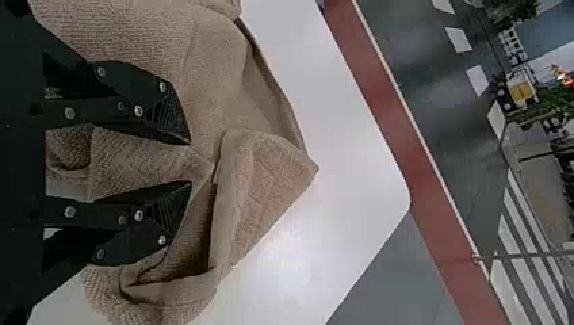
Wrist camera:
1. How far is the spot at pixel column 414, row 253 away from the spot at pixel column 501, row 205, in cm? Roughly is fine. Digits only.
297
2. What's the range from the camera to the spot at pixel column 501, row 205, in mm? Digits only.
4177
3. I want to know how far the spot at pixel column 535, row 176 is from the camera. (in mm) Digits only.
6654
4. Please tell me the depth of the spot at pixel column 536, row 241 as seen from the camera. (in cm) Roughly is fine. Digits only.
477
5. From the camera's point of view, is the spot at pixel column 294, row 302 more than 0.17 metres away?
yes
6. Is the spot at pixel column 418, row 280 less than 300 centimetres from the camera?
yes
